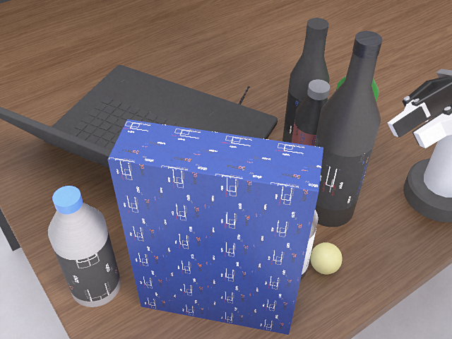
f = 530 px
Input: Find the distance between the spot at pixel 66,247 and the camera. In cm, please.
Output: 60.4 cm
Input: What's the straight distance from the box at 215,221 over to the spot at pixel 147,119? In cm, please.
Output: 44.1 cm
Input: Is the box at 215,221 at a shallower depth than the ball at 325,258?
Output: yes
Input: Next, the distance between the bottle at 348,134 and the ball at 325,258. In cm, please.
Output: 17.0 cm
Input: Estimate the distance from the camera to the spot at pixel 325,162. In cm, please.
Output: 70.4 cm
Input: For this image, determine the depth of the bottle at 348,134. In cm, please.
Output: 65.4 cm
Input: Need depth of the spot at pixel 253,217 from the camera. In cm, please.
Output: 51.5 cm
